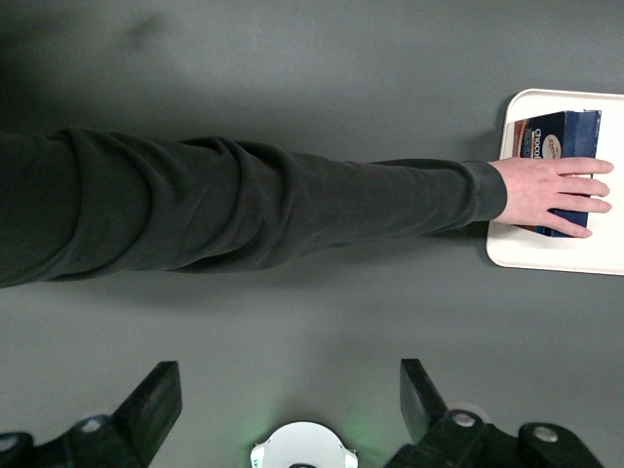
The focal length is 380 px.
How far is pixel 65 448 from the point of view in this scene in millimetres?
92

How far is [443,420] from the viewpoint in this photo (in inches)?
3.59

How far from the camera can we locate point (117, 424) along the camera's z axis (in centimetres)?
10.1

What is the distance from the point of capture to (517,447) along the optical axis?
0.087m

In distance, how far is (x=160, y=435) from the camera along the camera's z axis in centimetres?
11.1

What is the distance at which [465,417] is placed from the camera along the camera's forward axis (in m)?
0.094

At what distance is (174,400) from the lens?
5.06 inches

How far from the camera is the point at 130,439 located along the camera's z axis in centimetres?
9.5

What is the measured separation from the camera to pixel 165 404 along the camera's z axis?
121 millimetres
